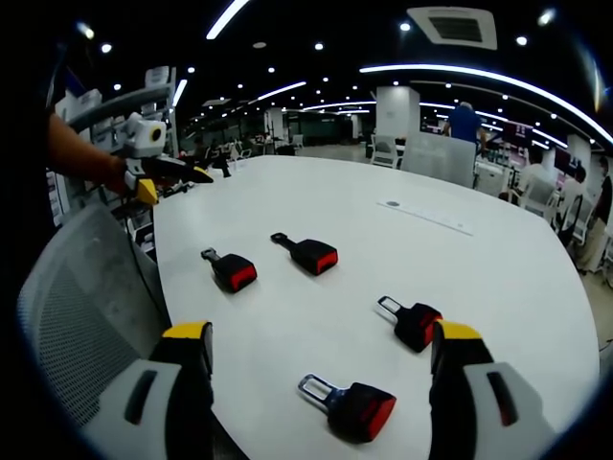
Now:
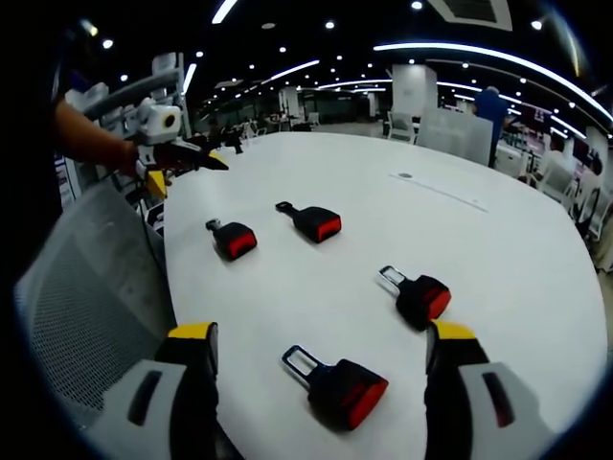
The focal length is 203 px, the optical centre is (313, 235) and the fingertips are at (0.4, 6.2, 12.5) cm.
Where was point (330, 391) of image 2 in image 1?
[347, 410]
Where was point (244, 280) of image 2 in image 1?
[248, 312]
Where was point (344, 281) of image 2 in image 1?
[345, 312]
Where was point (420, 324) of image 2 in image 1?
[419, 347]
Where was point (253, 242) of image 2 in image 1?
[253, 275]
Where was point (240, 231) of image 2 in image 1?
[240, 264]
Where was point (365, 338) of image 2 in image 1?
[370, 363]
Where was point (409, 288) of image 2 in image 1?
[406, 316]
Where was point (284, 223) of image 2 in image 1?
[281, 255]
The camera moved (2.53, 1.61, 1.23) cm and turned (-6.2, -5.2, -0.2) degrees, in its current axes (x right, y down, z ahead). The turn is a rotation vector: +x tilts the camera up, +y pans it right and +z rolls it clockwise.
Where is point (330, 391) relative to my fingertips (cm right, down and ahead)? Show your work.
Match in image 1: (347, 410)
Lens distortion: too large to triangulate
Depth by eye ≈ 11.0 cm
Right of the camera ≈ 1.2 cm
Down from the camera ≈ 10.9 cm
From the fingertips = (right, down, depth) − fingertips = (1.2, 10.9, 11.0) − (0.4, 6.2, 12.5) = (0.8, 4.7, -1.5) cm
If I closed now, would that point be between the fingertips? no
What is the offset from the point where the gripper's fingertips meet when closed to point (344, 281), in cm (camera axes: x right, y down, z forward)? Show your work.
Match in image 1: (345, 312)
Lens distortion: small
Corrected for the turn = (345, 312) rotated by (6.2, 5.2, 0.2) degrees = (363, 289)
Disparity in x = 363 − 344 = 19 px
Pixels from centre = 363 − 313 = 50 px
Depth = (focal length × move right − pixels from centre × move ahead) / disparity = (203 × 2.53 − 50 × 1.23) / 19 = (513.59 − 61.5) / 19 = 452.09 / 19 = 23.8 cm
Right of the camera ≈ 3.8 cm
Down from the camera ≈ 5.5 cm
From the fingertips = (right, down, depth) − fingertips = (3.8, 5.5, 23.8) − (0.4, 6.2, 12.5) = (3.4, -0.7, 11.3) cm
If I closed now, would that point be between the fingertips? no
